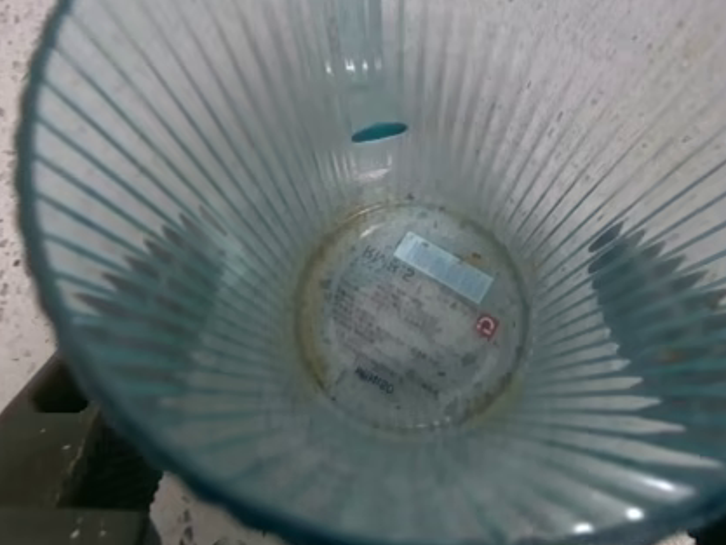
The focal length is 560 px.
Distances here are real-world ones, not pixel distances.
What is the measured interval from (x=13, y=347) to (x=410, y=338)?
113 mm

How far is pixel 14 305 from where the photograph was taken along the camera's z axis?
0.533ft

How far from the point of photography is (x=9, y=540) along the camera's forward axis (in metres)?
0.060

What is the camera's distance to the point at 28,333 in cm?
16.0

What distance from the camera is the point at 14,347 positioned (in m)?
0.159

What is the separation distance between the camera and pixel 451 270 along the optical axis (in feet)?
0.489

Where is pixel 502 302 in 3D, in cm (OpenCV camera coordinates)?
(3.6, 0.8, 14.6)

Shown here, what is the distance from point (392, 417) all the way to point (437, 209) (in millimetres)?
56

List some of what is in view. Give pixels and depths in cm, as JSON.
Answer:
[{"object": "cup", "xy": [416, 286], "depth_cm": 14.9}]

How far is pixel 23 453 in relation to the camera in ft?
0.229

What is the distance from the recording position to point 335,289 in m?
0.150

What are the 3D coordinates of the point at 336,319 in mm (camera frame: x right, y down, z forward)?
(-7, 12, 147)

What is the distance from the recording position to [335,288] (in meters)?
0.150
